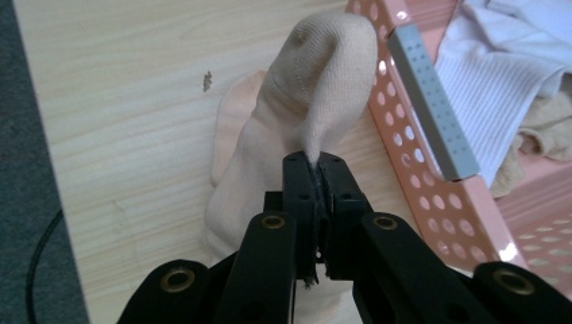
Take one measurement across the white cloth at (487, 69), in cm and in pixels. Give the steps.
True size: about 7.8 cm
Endpoints: (444, 39), (531, 100)
Apparent size = sqrt((531 - 444)^2 + (100 - 39)^2) = 106 px
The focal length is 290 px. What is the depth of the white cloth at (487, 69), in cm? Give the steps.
Depth = focal length * true size / apparent size = 290 * 7.8 / 106 = 21.3 cm
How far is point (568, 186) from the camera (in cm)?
22.8
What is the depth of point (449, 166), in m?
0.136
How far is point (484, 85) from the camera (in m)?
0.217
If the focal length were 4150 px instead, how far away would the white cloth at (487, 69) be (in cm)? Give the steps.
Depth = focal length * true size / apparent size = 4150 * 7.8 / 106 = 305.4 cm
